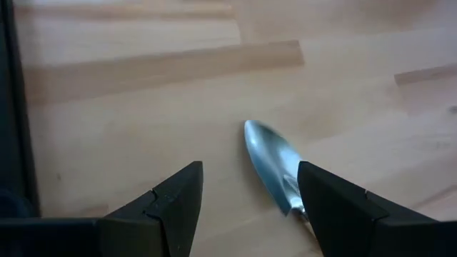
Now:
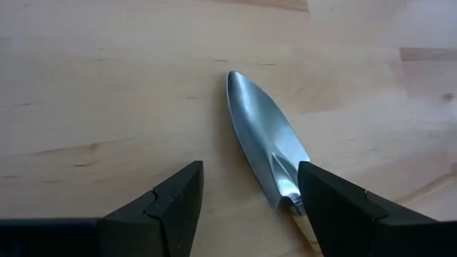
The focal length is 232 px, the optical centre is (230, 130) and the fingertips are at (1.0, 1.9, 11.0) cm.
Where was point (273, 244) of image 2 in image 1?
[286, 247]
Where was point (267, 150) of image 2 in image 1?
[278, 175]
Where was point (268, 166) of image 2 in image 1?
[280, 186]
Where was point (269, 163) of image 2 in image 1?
[280, 183]
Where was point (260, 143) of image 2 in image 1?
[273, 170]
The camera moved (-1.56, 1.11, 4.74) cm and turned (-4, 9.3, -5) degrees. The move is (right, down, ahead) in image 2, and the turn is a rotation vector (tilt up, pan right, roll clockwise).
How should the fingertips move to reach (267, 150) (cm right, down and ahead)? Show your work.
Same point in image 1: (278, 175)
Lens distortion: small
Corrected for the turn = (278, 175) rotated by (4, -9.3, 5) degrees = (236, 160)
Shift in x = 236 - 267 = -31 px
Pixels from centre = 236 - 230 = 6 px
Depth = (focal length * move right - pixels from centre * move ahead) / shift = (232 * (-1.56) - 6 * 4.74) / (-31) = (-361.92 - 28.44) / (-31) = -390.36 / (-31) = 12.6 cm
Right of the camera = (x - centre x) * depth / focal length = (267 - 230) * 12.6 / 232 = 2.0 cm
Down from the camera = (y - centre y) * depth / focal length = (150 - 130) * 12.6 / 232 = 1.1 cm
Offset = (right, down, depth) - fingertips = (2.0, 1.1, 12.6) - (1.0, 1.9, 11.0) = (1.0, -0.8, 1.6) cm
Between the fingers? no
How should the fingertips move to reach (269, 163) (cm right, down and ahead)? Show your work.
Same point in image 1: (280, 183)
Lens distortion: small
Corrected for the turn = (280, 183) rotated by (4, -9.3, 5) degrees = (237, 168)
Shift in x = 237 - 269 = -32 px
Pixels from centre = 237 - 230 = 7 px
Depth = (focal length * move right - pixels from centre * move ahead) / shift = (232 * (-1.56) - 7 * 4.74) / (-32) = (-361.92 - 33.18) / (-32) = -395.1 / (-32) = 12.3 cm
Right of the camera = (x - centre x) * depth / focal length = (269 - 230) * 12.3 / 232 = 2.1 cm
Down from the camera = (y - centre y) * depth / focal length = (163 - 130) * 12.3 / 232 = 1.7 cm
Offset = (right, down, depth) - fingertips = (2.1, 1.7, 12.3) - (1.0, 1.9, 11.0) = (1.1, -0.2, 1.3) cm
Between the fingers? maybe
